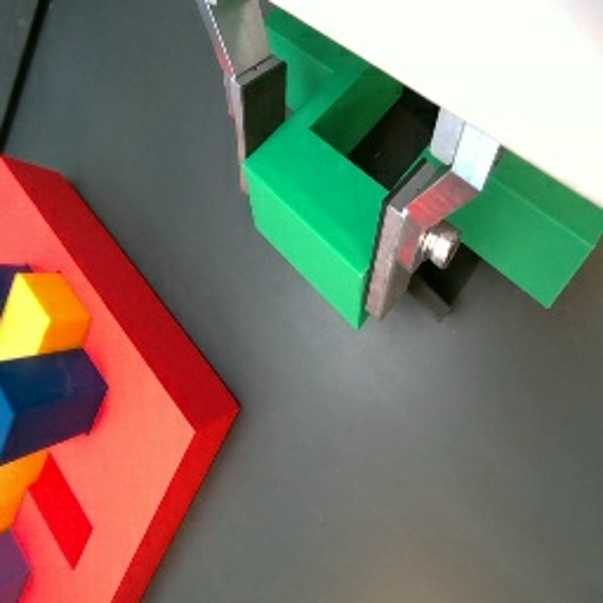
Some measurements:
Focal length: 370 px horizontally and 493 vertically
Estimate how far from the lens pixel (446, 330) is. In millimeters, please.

208 millimeters.

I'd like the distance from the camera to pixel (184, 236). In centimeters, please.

It's about 28 centimeters away.

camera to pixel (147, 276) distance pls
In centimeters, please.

Roughly 29 centimeters.

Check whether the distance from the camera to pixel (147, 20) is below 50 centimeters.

yep

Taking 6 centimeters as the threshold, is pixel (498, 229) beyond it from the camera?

yep

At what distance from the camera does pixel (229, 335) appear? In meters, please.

Somewhere near 0.26 meters.

